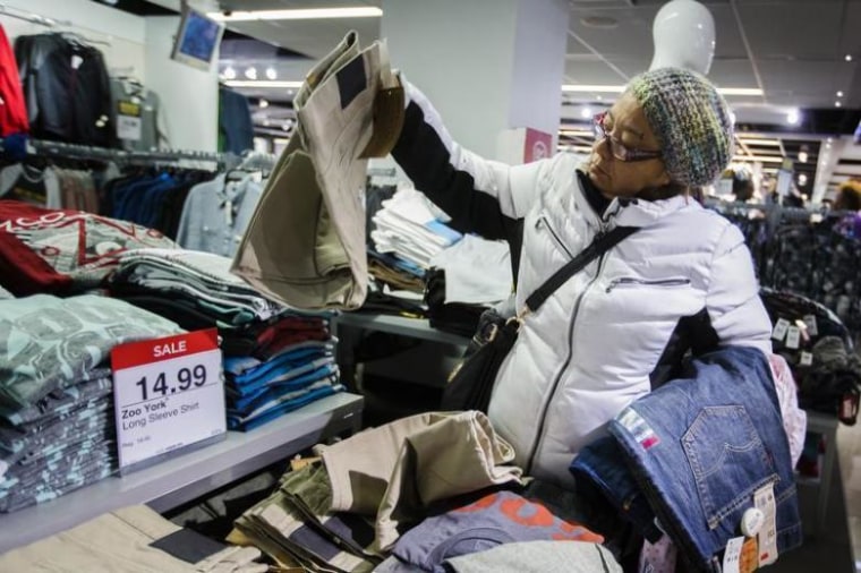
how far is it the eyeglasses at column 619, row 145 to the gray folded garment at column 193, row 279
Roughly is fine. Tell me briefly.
roughly 0.9 meters
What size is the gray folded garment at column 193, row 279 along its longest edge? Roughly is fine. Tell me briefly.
Maybe 0.4 meters.
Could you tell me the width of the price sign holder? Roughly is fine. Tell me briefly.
Around 0.2 meters, I'd say.
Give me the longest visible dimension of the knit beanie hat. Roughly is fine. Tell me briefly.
0.2 meters.
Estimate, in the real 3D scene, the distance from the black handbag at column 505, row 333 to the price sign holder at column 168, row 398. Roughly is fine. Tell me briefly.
Looks like 0.7 meters.
